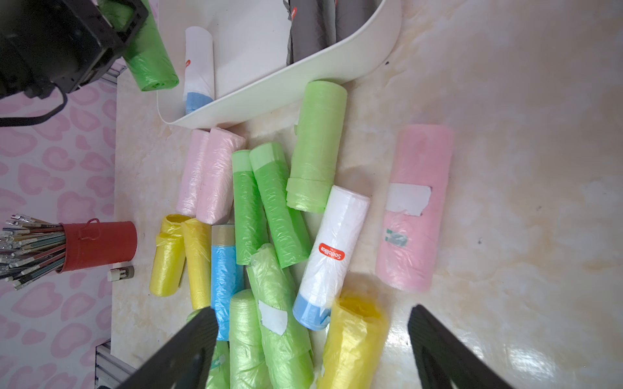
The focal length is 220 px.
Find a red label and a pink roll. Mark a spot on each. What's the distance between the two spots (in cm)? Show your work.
Red label: at (327, 250), depth ~ 22.8 cm
Pink roll: at (418, 181), depth ~ 18.0 cm
Offset across the image ~ 9.6 cm
Depth offset = 22.8 - 18.0 = 4.8 cm
Distance = sqrt(offset across the image**2 + depth offset**2) = sqrt(9.6**2 + 4.8**2) = 10.7 cm
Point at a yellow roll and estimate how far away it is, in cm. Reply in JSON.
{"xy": [167, 269], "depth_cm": 37.6}
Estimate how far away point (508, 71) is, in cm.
19.6
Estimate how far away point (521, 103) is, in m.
0.190
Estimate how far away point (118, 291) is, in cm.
55.4
